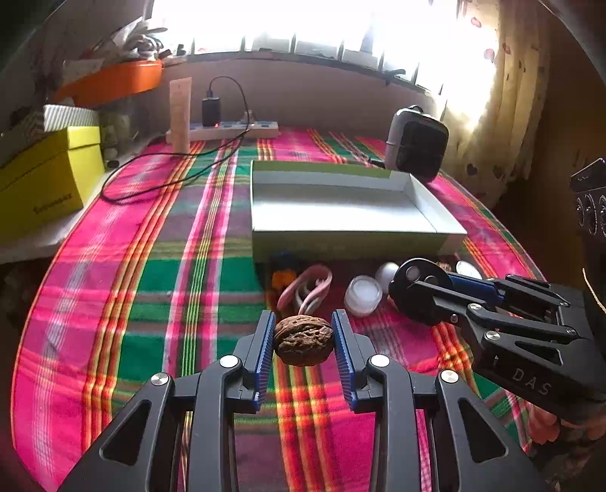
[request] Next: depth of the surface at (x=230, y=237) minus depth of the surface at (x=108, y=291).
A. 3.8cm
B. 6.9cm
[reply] B.
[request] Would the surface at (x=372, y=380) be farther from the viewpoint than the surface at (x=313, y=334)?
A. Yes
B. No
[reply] B.
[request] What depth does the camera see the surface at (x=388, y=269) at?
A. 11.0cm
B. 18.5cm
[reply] B.
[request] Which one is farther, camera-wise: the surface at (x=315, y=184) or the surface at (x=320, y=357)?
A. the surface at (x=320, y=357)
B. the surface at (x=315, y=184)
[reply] B.
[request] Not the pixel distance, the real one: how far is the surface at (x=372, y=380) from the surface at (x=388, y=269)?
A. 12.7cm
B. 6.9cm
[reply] A.
